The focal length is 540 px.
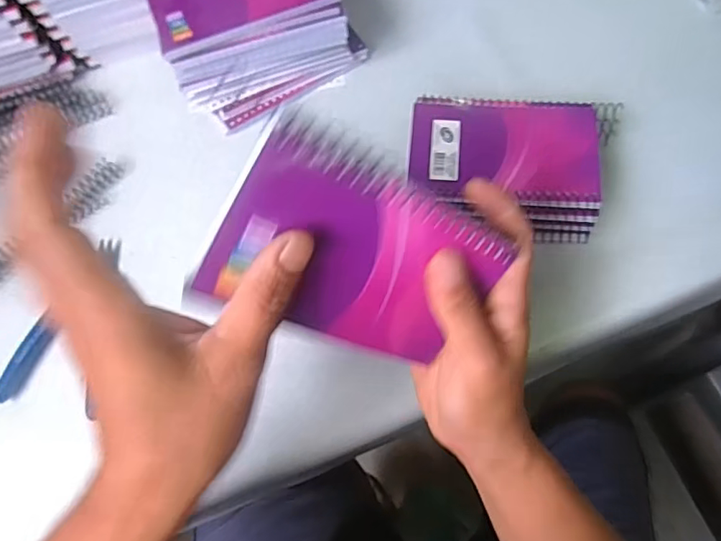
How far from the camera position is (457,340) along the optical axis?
0.251m

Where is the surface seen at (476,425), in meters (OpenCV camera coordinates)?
(0.057, 0.075, 0.254)

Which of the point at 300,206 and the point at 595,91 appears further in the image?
the point at 595,91

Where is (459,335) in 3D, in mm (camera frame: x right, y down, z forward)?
(48, 31, 250)

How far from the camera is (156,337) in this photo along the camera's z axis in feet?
0.670

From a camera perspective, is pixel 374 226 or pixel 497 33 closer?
pixel 374 226

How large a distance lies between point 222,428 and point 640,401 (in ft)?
2.897

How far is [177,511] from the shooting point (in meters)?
0.216

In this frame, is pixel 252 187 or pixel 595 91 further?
pixel 595 91

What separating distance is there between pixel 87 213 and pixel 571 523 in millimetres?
396

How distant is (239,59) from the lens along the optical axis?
1.407 feet

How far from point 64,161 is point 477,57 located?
33.9 cm

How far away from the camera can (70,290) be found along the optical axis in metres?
0.197

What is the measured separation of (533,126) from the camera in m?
0.370

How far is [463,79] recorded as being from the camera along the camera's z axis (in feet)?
1.488

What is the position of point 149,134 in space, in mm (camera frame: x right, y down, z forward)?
(-164, -108, 466)

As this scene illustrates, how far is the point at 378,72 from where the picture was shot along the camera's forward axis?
1.519ft

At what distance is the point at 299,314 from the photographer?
240mm

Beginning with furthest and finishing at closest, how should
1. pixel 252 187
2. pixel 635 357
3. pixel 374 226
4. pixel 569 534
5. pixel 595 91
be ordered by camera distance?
pixel 635 357 → pixel 595 91 → pixel 569 534 → pixel 374 226 → pixel 252 187

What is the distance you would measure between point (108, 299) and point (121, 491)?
0.075 meters

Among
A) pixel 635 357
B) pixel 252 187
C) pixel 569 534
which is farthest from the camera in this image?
pixel 635 357
